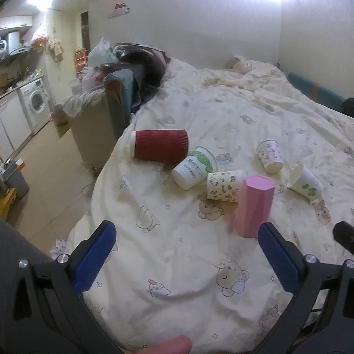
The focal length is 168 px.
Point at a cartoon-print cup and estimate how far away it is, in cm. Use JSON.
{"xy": [225, 185], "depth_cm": 30.3}
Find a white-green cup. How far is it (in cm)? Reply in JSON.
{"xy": [195, 171], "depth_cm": 33.4}
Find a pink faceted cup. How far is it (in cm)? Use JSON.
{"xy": [253, 207], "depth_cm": 24.1}
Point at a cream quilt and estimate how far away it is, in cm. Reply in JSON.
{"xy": [185, 272], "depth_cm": 20.2}
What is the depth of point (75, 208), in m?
0.893
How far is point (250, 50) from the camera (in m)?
1.330
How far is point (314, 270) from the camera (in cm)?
5.0
